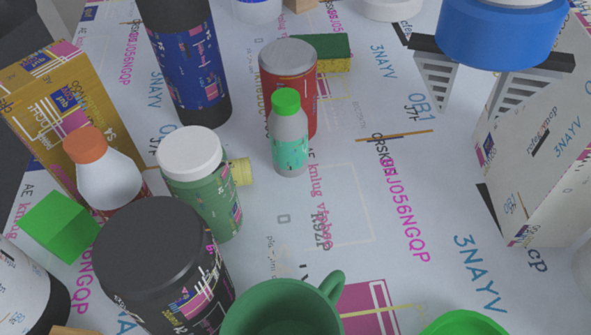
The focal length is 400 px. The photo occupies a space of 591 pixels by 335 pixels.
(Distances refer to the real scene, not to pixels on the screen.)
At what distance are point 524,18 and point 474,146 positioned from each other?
328 millimetres

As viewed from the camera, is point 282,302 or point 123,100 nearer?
point 282,302

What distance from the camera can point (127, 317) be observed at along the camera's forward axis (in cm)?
38.8

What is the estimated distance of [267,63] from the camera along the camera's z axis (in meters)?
0.431

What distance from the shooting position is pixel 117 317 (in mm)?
389

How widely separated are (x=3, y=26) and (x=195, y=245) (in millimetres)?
437

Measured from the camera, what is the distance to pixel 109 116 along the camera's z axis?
1.386 ft

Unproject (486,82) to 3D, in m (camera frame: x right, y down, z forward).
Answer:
(0.277, -0.124, 0.580)

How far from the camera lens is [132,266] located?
0.903ft

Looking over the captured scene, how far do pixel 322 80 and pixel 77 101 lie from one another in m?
0.335

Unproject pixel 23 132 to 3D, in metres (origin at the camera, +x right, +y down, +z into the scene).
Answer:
(-0.245, -0.031, 0.359)

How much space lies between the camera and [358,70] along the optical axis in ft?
1.996

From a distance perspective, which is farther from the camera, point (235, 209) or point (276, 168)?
point (276, 168)

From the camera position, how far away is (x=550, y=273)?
399mm

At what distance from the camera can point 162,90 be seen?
59.8 centimetres

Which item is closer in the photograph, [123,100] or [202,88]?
[202,88]

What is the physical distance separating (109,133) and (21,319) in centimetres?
19.4
